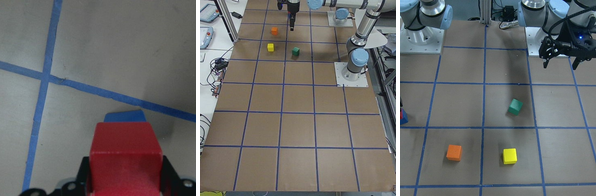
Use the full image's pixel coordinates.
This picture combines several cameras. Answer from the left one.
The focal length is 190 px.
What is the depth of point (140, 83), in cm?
23.0
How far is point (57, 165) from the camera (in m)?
0.269
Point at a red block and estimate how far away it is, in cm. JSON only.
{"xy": [125, 157], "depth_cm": 13.1}
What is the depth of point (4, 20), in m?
0.223
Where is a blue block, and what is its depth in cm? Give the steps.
Pixel: (124, 117)
Edges: (105, 116), (144, 115)
Size in pixels = sqrt((144 - 105)^2 + (116 - 115)^2) = 39 px
Physical size ≈ 4.8 cm
Distance from the camera = focal length * physical size / size in pixels = 190 * 4.8 / 39 = 23.4 cm
